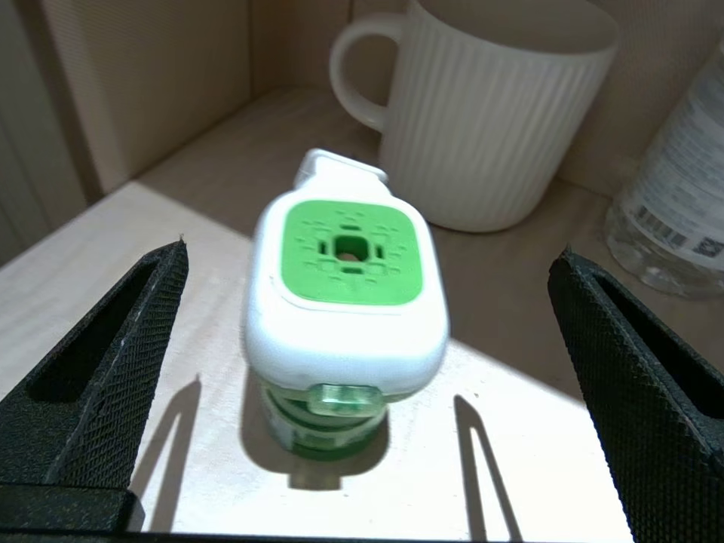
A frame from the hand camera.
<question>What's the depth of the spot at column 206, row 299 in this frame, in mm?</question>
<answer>200</answer>
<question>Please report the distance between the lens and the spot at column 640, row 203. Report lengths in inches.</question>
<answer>9</answer>
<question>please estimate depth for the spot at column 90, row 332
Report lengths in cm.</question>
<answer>8</answer>
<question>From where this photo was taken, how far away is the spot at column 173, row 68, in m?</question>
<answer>0.23</answer>
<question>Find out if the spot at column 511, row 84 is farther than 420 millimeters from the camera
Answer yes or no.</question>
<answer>no</answer>
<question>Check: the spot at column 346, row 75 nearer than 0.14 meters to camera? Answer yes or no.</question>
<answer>no</answer>
